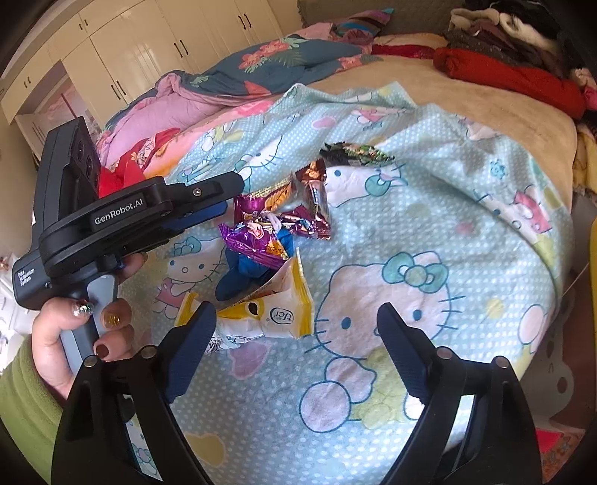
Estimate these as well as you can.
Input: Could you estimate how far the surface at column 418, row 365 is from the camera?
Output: 7 cm.
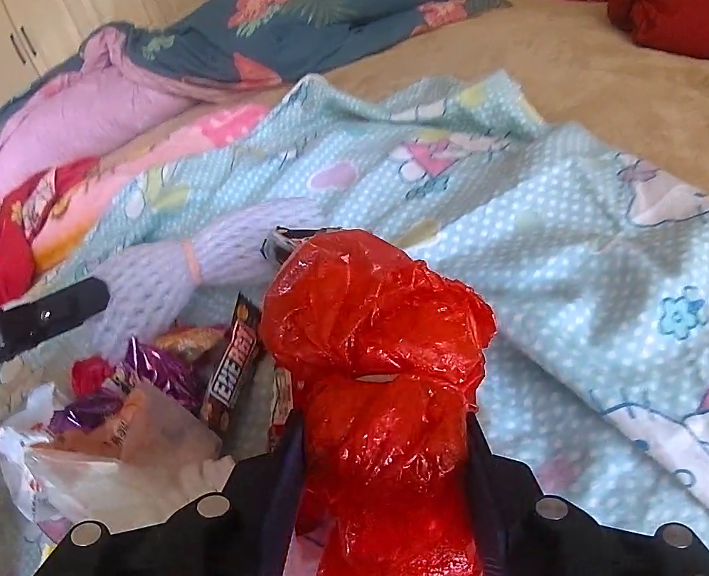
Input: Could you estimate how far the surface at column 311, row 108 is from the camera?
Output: 43 cm.
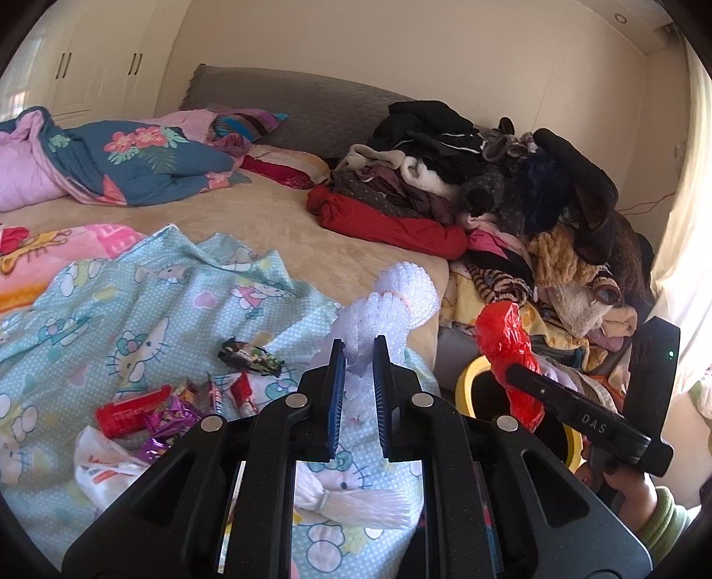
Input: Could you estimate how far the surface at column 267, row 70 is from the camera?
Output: 137 cm.
